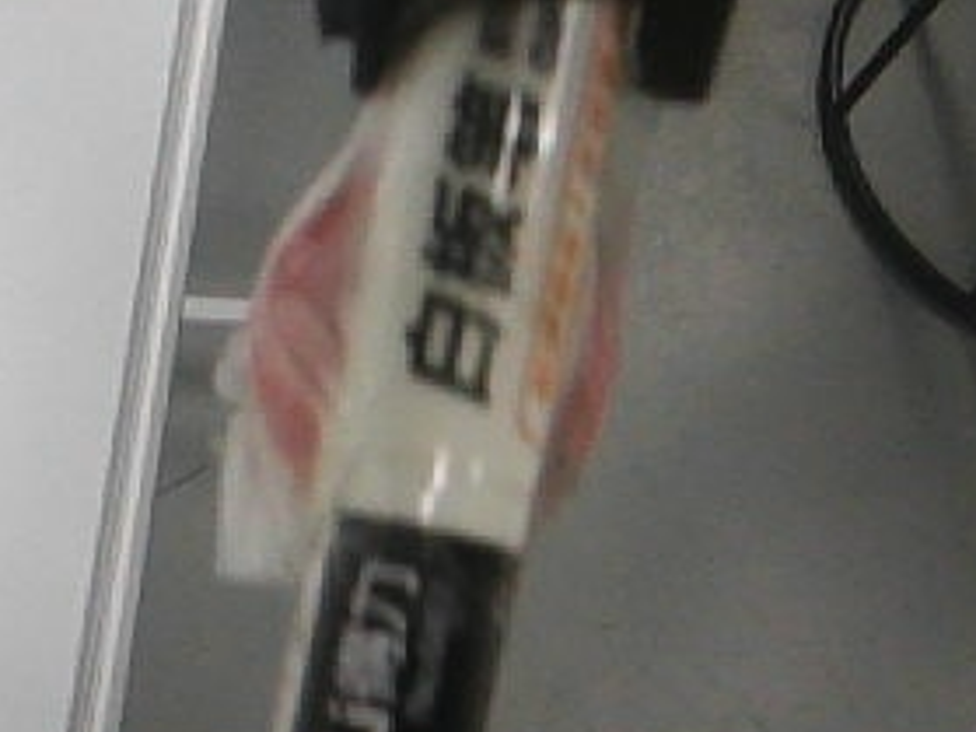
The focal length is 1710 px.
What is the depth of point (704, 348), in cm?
126.1
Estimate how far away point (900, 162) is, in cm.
130.1
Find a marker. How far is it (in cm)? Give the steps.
Position in the image: (481, 264)
Edge pixels: (288, 668), (487, 706)
Span in pixels = sqrt((487 - 288)^2 + (706 - 668)^2) = 203 px
Real span ≈ 1.4 cm
Distance from the camera = focal length * real span / span in pixels = 1710 * 1.4 / 203 = 11.8 cm
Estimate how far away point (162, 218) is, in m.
0.50
